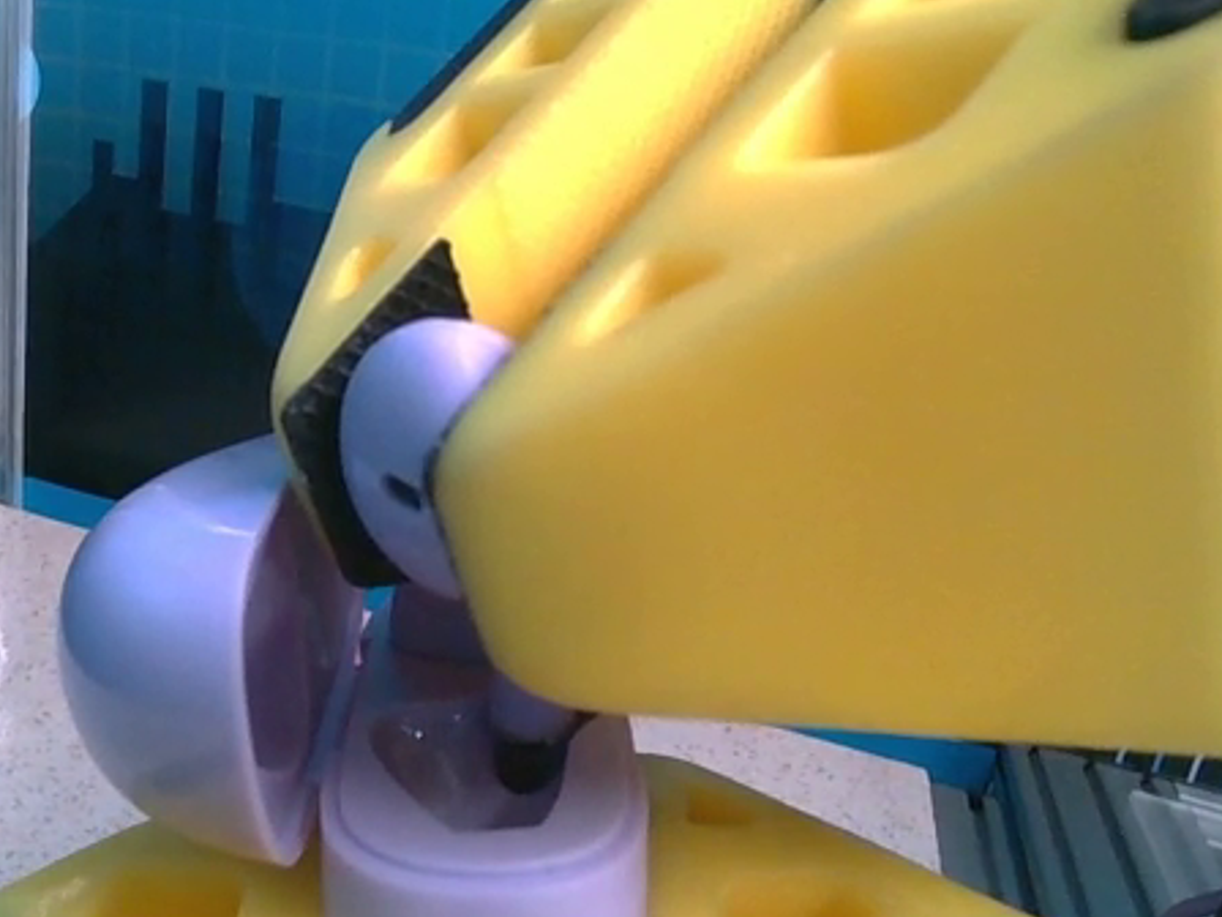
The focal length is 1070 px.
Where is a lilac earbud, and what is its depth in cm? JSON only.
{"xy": [413, 448], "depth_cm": 5.5}
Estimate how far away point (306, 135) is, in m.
0.685
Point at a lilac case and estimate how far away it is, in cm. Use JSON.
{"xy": [473, 874], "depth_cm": 5.8}
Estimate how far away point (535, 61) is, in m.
0.086
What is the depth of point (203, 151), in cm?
71.2
